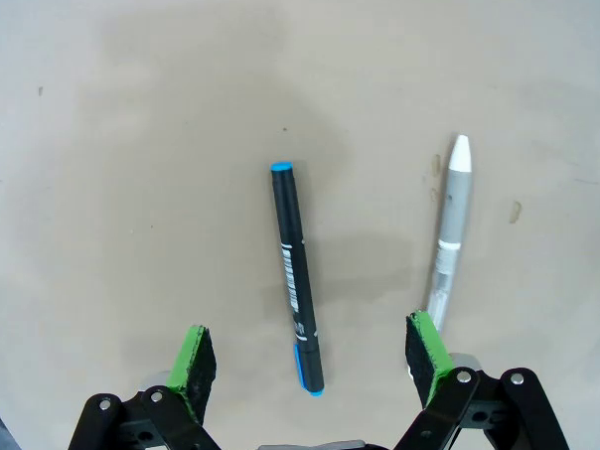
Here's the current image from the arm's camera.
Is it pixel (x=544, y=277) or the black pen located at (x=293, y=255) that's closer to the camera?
Pretty sure it's the black pen located at (x=293, y=255).
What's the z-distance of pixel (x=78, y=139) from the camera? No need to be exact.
Close to 6 in.
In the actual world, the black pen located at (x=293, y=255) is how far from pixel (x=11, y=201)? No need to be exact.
6 in
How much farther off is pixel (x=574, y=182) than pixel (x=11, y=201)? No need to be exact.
Roughly 1 in.
